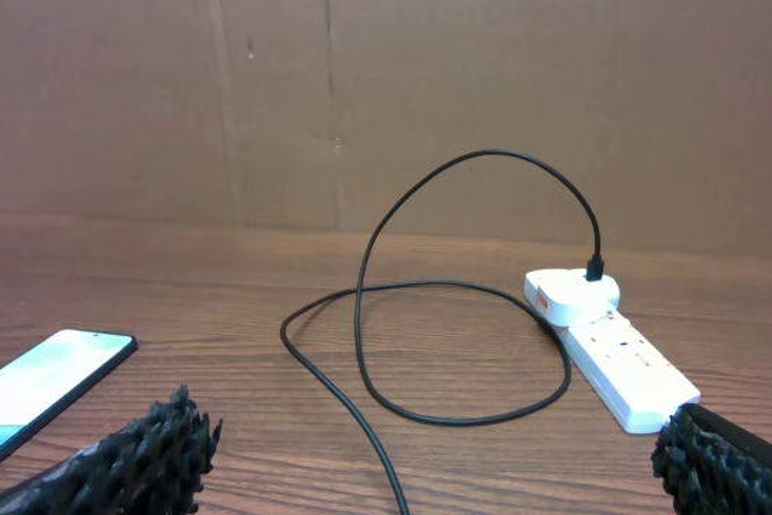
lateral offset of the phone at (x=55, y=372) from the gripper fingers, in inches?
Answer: Left 11.9 inches.
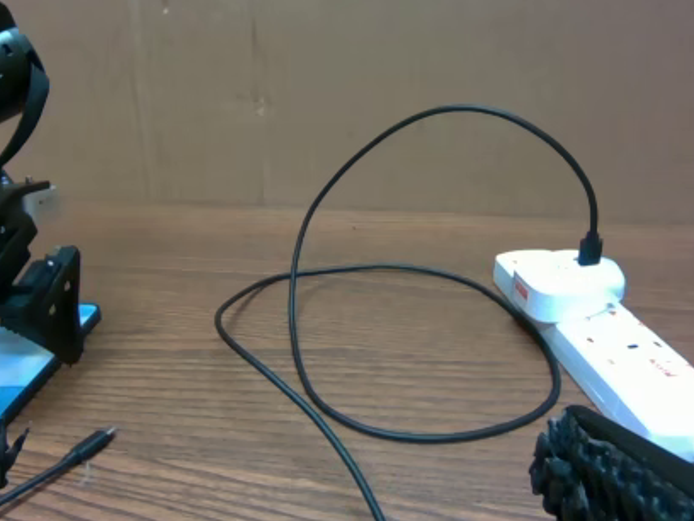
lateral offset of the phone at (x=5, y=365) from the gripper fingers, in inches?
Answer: Left 7.9 inches.
